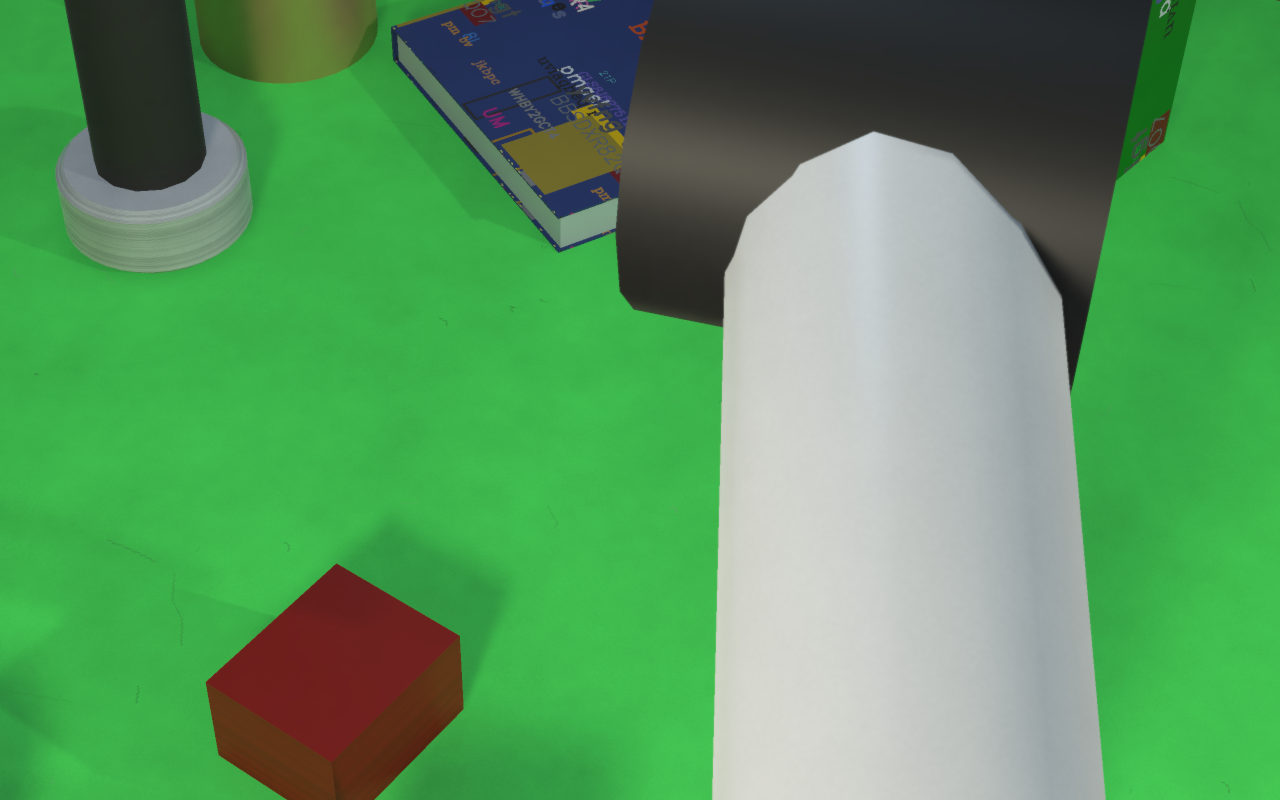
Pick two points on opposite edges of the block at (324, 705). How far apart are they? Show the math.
True size ~ 8.0 cm
Edges: (254, 777), (417, 611)
Apparent size = sqrt((417 - 254)**2 + (777 - 611)**2) = 233 px
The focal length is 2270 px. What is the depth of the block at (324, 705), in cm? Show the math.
Distance = focal length * true size / apparent size = 2270 * 8.0 / 233 = 77.9 cm
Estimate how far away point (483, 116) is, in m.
1.040
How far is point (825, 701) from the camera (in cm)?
26.9
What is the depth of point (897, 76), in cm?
31.8
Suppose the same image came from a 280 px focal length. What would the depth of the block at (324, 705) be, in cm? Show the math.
Distance = focal length * true size / apparent size = 280 * 8.0 / 233 = 9.6 cm
